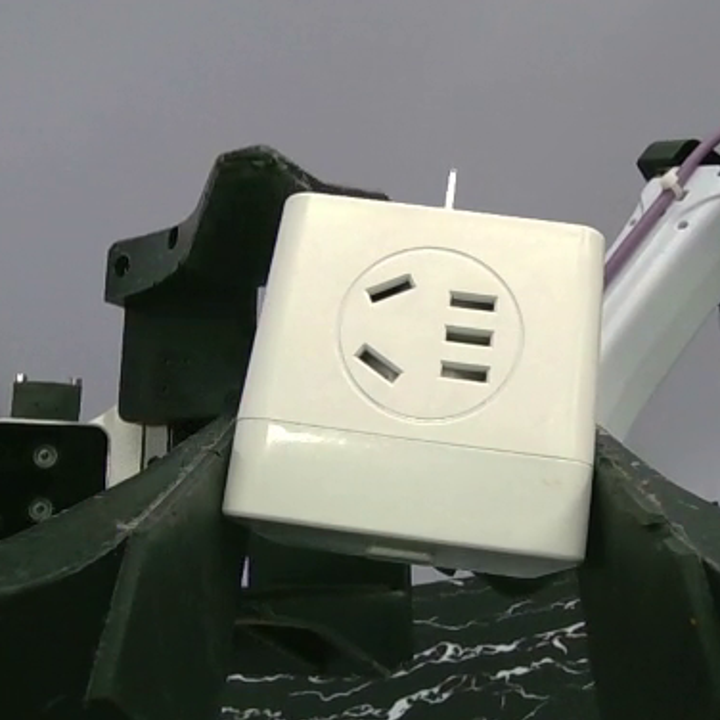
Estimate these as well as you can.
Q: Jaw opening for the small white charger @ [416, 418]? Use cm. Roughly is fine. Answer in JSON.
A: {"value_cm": 6}
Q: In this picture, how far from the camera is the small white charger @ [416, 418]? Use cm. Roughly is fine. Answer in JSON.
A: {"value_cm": 12}
